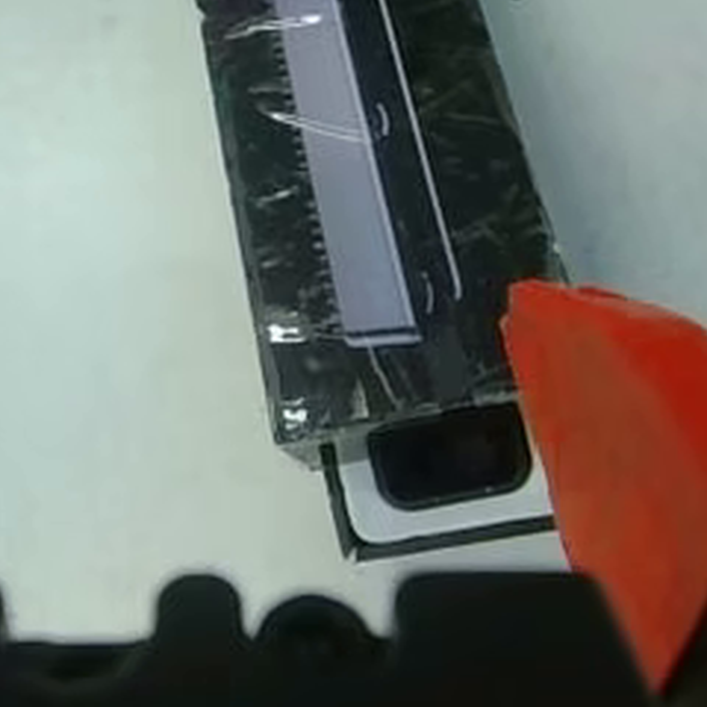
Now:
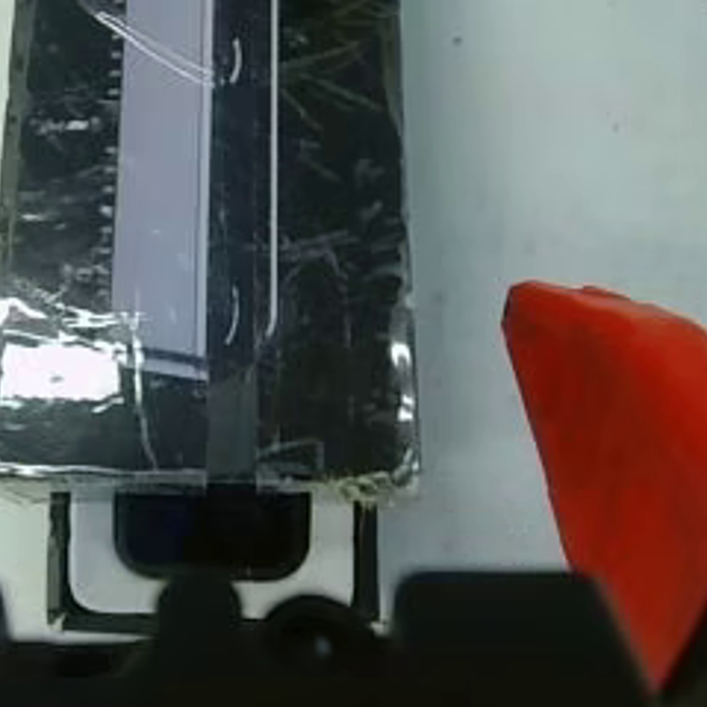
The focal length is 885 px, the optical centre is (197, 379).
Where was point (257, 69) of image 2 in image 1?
[400, 120]
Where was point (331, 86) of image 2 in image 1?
[457, 116]
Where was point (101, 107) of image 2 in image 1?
[296, 177]
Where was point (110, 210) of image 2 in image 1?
[321, 245]
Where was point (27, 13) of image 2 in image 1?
[228, 128]
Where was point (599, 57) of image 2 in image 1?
[668, 30]
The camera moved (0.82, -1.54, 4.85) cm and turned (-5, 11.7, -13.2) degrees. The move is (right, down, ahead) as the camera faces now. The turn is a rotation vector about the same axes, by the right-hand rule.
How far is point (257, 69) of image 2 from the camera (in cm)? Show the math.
Same point in image 1: (400, 120)
Lens distortion: small
With the camera's turn undone = (400, 120) rotated by (5, -11.7, 13.2) degrees = (282, 77)
Disparity in x = 282 - 257 = 25 px
Pixels from centre = 282 - 197 = 85 px
Depth = (focal length * move right - pixels from centre * move ahead) / disparity = (885 * 0.82 - 85 * 4.85) / 25 = (725.7 - 412.25) / 25 = 313.45 / 25 = 12.5 cm
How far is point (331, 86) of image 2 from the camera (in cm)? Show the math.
Same point in image 1: (457, 116)
Lens distortion: small
With the camera's turn undone = (457, 116) rotated by (5, -11.7, 13.2) degrees = (335, 89)
Disparity in x = 335 - 331 = 4 px, too small to triangulate
Depth ≈ 12.4 cm
